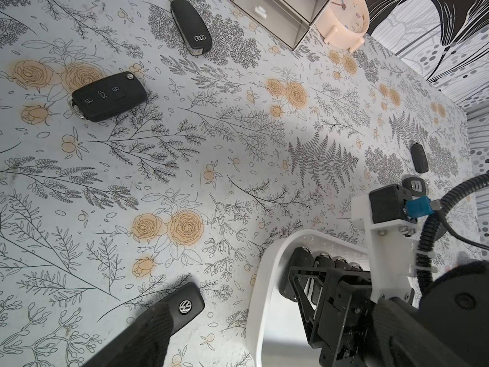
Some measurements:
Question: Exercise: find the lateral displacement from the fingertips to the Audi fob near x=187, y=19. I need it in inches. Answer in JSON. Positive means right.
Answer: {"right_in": -4.1}

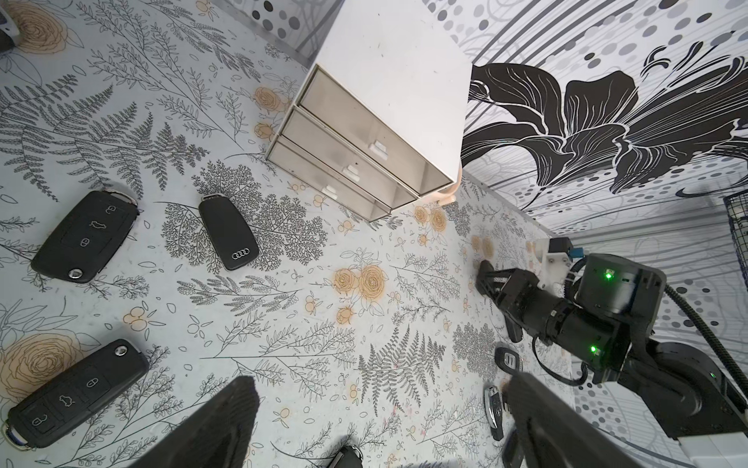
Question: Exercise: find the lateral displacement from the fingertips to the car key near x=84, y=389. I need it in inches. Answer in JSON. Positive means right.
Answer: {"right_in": -7.9}

